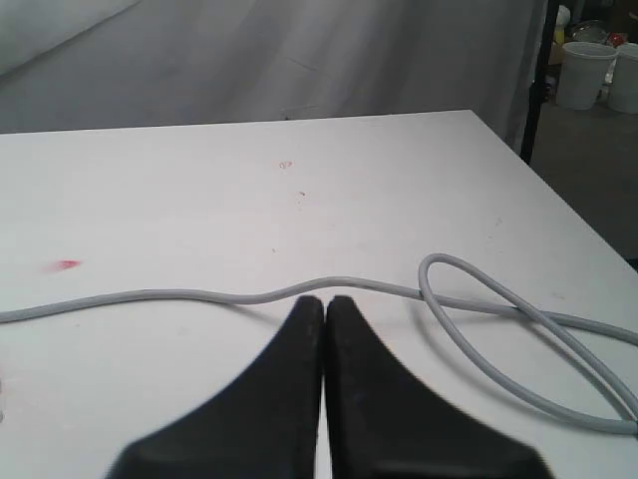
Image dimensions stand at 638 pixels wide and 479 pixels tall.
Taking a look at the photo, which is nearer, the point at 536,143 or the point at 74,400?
the point at 74,400

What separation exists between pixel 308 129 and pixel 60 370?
41.2 centimetres

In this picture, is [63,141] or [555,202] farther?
[63,141]

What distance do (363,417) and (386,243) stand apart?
37.6 centimetres

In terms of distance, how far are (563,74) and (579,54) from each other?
5.00 inches

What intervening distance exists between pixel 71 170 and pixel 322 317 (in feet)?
1.73

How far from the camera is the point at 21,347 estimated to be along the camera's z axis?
0.34 meters

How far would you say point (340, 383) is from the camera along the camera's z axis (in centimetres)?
8.0

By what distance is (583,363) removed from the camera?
33.0 centimetres

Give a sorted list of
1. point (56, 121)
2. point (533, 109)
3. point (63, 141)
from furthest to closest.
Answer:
point (533, 109) → point (56, 121) → point (63, 141)

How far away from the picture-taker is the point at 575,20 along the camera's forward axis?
10.299 feet

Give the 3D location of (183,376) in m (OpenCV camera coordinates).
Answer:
(-0.087, 0.103, 0.321)

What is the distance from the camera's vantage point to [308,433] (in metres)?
0.06

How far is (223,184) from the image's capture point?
52.3cm

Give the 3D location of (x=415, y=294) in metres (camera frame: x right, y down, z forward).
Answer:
(0.074, 0.059, 0.375)

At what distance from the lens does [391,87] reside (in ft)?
3.21

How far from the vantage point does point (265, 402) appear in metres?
0.07

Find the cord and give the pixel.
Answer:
(199,296)
